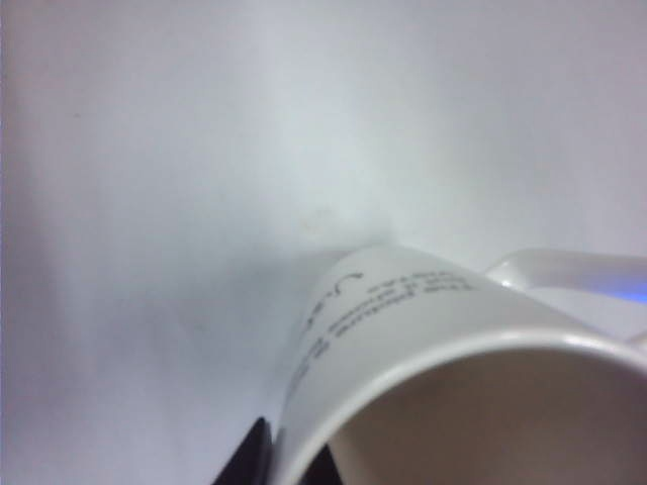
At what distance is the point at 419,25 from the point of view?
240 mm

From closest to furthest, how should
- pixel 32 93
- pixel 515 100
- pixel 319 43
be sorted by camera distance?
pixel 32 93 < pixel 319 43 < pixel 515 100

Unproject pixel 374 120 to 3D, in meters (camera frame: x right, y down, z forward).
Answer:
(0.021, -0.061, 0.228)

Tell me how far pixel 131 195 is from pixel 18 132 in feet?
0.164

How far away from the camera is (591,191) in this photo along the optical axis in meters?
0.257

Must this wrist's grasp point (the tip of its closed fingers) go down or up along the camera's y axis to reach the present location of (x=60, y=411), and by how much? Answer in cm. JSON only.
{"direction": "down", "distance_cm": 2.8}

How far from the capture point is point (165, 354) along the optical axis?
0.193m

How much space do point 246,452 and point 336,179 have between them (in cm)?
15.3

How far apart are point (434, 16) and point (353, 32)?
0.047 metres

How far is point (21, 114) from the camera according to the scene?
0.620 ft

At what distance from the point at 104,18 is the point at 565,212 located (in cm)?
24.6

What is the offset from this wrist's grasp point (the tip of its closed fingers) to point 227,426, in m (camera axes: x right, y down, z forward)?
(-0.035, 0.040, 0.101)

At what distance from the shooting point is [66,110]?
0.634ft

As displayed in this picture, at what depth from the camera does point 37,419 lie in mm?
179

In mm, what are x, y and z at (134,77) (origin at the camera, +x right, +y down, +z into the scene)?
(-86, -73, 202)

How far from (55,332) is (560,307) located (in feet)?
0.792

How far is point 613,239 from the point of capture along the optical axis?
0.257 m

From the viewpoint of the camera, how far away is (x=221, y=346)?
19.9 centimetres

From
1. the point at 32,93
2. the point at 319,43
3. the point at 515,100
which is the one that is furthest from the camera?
the point at 515,100

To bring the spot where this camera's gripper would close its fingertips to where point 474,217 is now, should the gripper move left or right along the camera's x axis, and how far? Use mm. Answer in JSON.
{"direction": "right", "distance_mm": 83}

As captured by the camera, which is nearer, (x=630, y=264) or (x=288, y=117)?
(x=288, y=117)

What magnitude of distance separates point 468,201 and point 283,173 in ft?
0.317

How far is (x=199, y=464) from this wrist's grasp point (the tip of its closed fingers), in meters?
0.120

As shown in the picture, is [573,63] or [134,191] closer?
[134,191]

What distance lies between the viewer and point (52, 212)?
188mm

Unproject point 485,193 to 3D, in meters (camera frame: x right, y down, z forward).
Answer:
(0.080, -0.026, 0.240)

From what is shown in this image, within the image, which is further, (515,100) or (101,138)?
(515,100)
